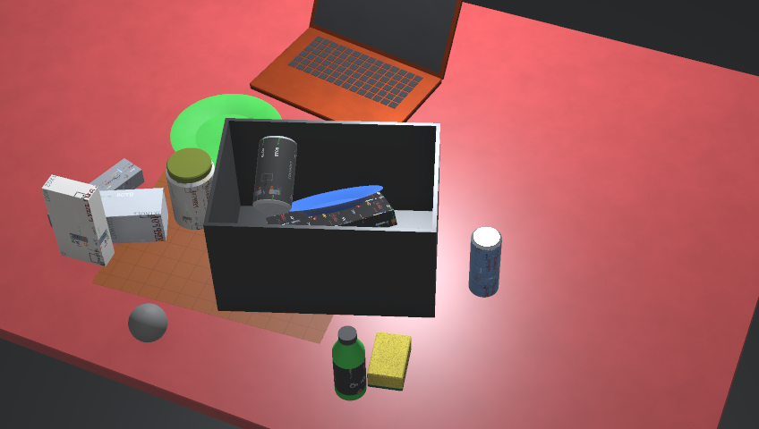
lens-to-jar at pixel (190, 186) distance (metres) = 2.33
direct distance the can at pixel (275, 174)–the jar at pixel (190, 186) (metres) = 0.21
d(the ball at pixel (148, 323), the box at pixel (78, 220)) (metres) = 0.24
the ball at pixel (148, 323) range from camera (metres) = 2.19
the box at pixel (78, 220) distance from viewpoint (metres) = 2.28
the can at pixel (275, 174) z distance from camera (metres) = 2.19
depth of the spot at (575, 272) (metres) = 2.33
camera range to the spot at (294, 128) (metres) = 2.30
